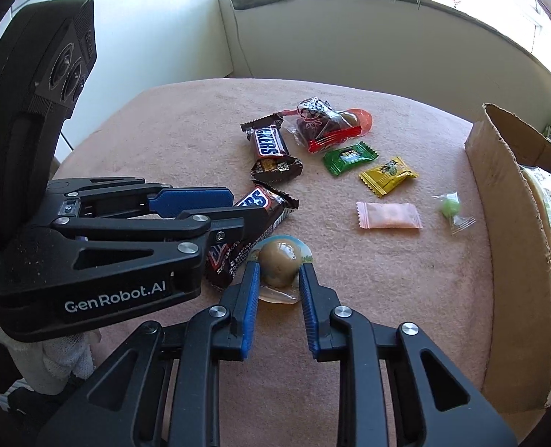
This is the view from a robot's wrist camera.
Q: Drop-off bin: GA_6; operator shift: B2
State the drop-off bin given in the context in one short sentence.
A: The drop-off bin is GA_6.
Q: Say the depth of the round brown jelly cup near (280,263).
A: around 0.115 m
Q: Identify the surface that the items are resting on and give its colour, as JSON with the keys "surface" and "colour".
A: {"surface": "tabletop", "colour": "pinkish beige"}
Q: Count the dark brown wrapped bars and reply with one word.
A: Two
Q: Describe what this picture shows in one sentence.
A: A black gripper is positioned around a small round brown item in a clear cup, with various wrapped sweets spread out nearby and a cardboard box on the right.
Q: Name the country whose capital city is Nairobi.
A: Kenya
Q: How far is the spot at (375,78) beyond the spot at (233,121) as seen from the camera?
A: around 0.278 m
